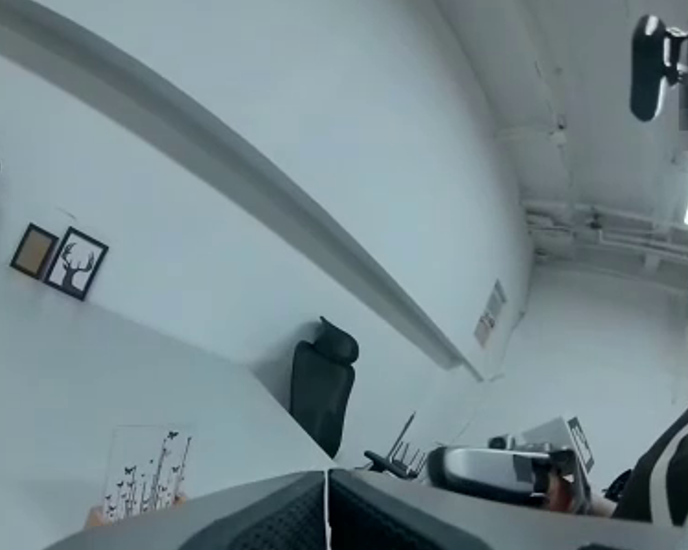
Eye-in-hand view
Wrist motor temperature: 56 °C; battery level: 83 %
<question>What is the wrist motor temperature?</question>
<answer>The wrist motor temperature is 56 °C.</answer>
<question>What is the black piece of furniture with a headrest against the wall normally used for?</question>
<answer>It is normally used for sitting on.</answer>
<question>Depth to point (308, 352), please. A rough figure will do. Tell me briefly.</question>
<answer>Somewhere near 1087 mm.</answer>
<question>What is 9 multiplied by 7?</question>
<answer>9 multiplied by 7 is 63.</answer>
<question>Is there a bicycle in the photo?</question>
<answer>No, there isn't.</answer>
<question>How far from the camera would you say point (335, 92) is? A rough figure will do. Answer in a sentence.</question>
<answer>It's roughly 1044 mm from the lens.</answer>
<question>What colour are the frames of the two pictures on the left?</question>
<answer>Black.</answer>
